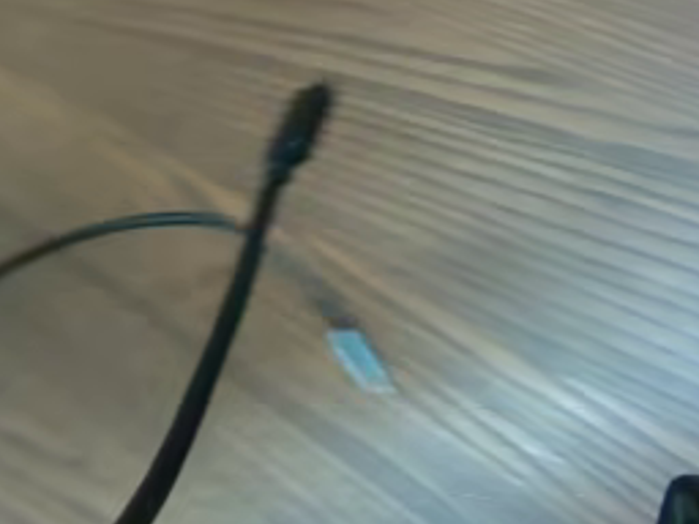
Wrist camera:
Kindly provide the distance between the point at x=206, y=347 and the point at x=75, y=50. Answer in m. -> 0.204 m
What's the range from the camera to the point at x=162, y=9? Answer in m. -> 0.499 m
If you measured straight from the point at x=416, y=468 to the point at x=402, y=203 with a ruler, what would you get? Answer in m. -> 0.122 m
